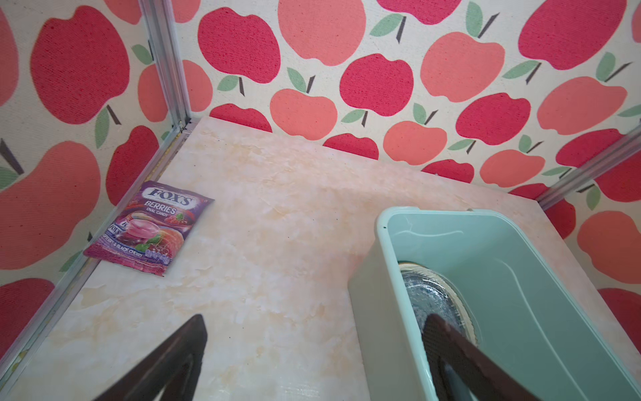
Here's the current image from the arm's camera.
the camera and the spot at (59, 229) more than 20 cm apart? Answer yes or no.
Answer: Yes
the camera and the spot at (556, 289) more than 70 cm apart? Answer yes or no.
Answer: No
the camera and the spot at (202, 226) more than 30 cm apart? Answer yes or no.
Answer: Yes
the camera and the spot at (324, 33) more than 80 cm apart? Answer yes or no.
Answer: No
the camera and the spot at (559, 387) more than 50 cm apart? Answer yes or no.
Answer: No
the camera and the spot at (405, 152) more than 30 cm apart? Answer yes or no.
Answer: Yes
